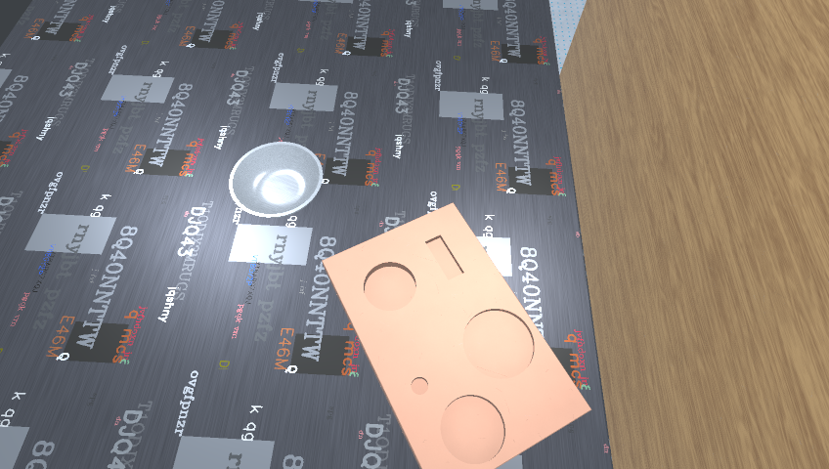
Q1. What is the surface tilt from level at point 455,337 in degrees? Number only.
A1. 0

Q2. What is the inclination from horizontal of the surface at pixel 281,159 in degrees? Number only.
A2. 44

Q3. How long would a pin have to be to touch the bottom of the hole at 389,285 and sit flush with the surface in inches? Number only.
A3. 0.3

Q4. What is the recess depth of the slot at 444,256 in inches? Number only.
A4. 0.2

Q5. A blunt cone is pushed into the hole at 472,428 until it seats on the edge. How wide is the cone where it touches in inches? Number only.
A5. 1.8

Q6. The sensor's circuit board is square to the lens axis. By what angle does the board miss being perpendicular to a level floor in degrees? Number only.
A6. 61

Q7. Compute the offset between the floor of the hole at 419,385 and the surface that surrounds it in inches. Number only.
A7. 0.2

